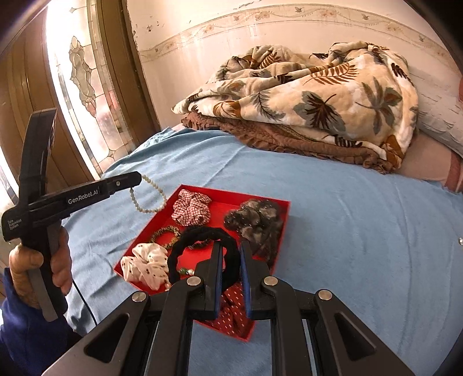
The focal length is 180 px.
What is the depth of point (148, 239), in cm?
30.8
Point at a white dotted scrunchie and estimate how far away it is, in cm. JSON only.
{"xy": [145, 264], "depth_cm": 22.9}
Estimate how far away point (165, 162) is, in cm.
56.2
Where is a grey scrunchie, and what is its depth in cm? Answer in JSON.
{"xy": [254, 218], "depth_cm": 27.2}
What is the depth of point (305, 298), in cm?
6.9
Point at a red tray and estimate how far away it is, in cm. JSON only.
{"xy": [281, 221], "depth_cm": 27.2}
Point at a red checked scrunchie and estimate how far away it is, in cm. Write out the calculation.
Position in the image: (191, 209)
Endpoints: (172, 205), (210, 212)
Size in the image = sqrt((210 - 172)^2 + (212 - 205)^2) = 39 px
Actual size ≈ 7.6 cm
Distance = focal length * actual size / size in the image = 180 * 7.6 / 39 = 35.1 cm
